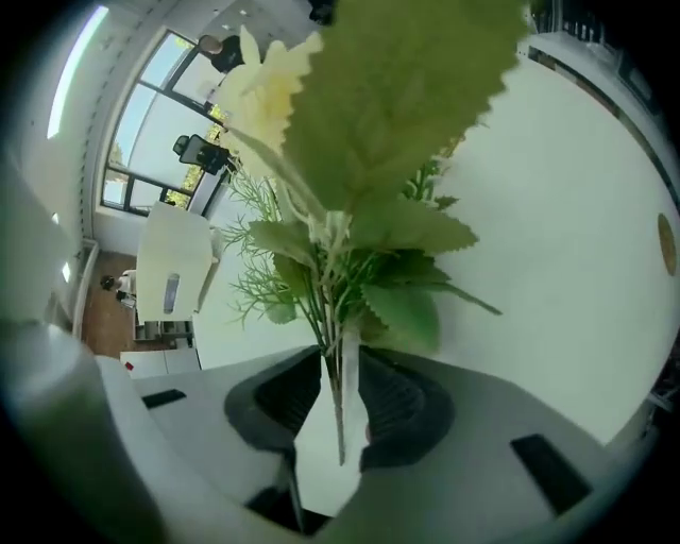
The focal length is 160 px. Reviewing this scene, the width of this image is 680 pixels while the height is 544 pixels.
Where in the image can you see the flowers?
(352, 159)

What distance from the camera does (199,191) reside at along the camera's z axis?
2.527 m

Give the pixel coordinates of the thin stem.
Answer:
[341,409]
